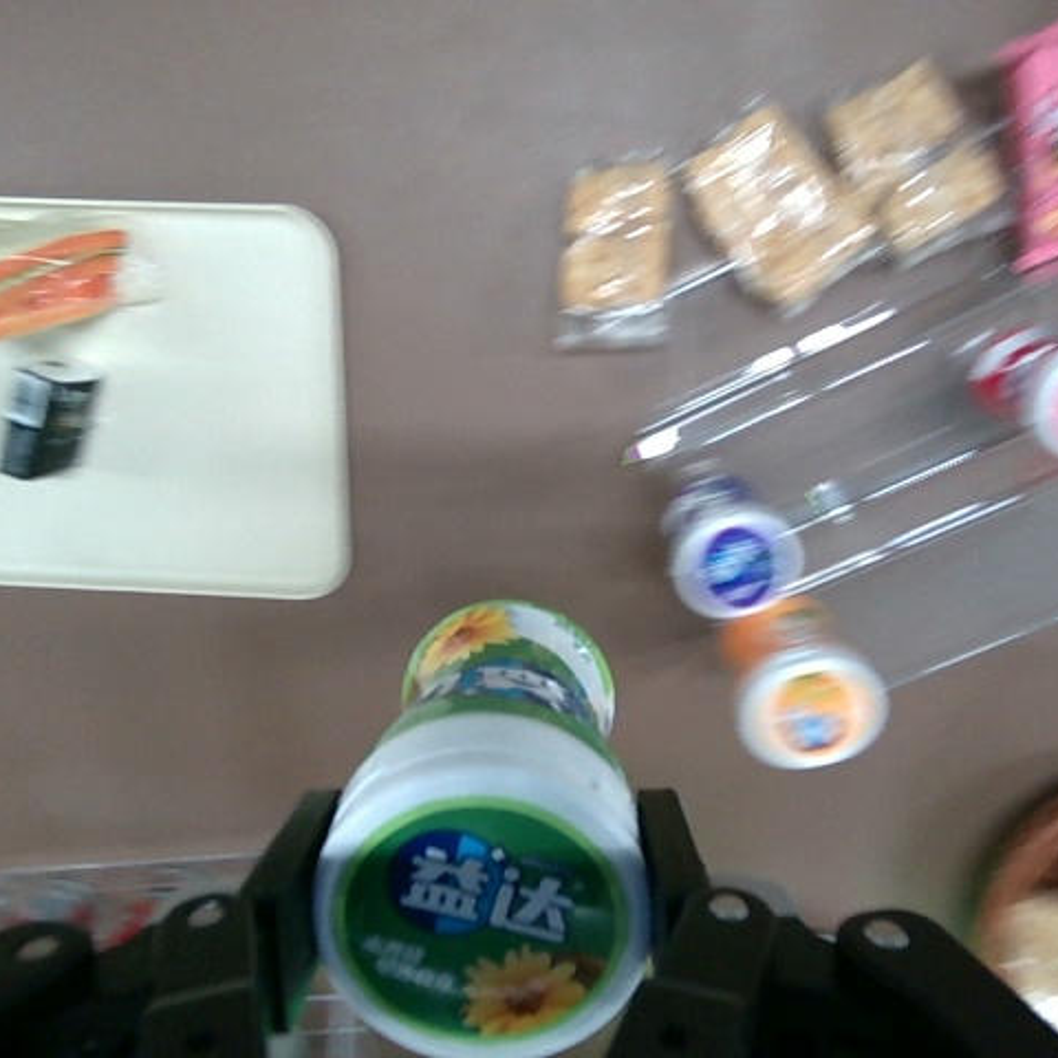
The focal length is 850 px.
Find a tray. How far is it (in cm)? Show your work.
Location: (210, 463)
Edges: (86, 590), (99, 202)
Size in the image = √((99 - 86)² + (590 - 202)²) = 388 px
Physical size ≈ 27.0 cm
Depth = focal length × physical size / size in the image = 850 × 27.0 / 388 = 59.1 cm
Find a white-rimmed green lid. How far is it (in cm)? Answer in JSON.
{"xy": [483, 895], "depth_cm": 12.7}
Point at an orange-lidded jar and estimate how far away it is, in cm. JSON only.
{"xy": [805, 710], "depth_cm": 37.1}
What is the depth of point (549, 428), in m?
0.573
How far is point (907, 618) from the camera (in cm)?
60.2
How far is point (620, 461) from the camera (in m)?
0.577
